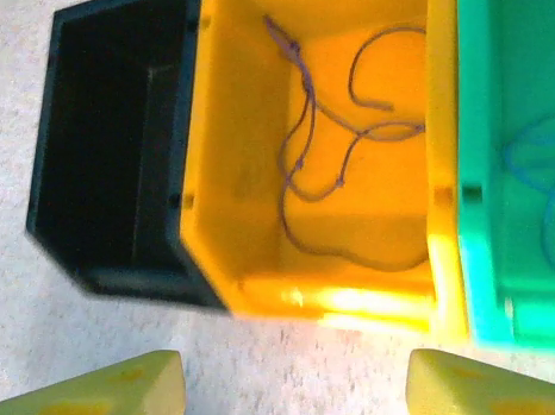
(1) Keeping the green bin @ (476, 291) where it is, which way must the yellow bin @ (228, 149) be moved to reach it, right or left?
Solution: Right
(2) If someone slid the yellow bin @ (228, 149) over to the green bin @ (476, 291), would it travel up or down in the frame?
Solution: Down
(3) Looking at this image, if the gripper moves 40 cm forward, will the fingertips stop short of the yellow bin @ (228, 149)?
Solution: No
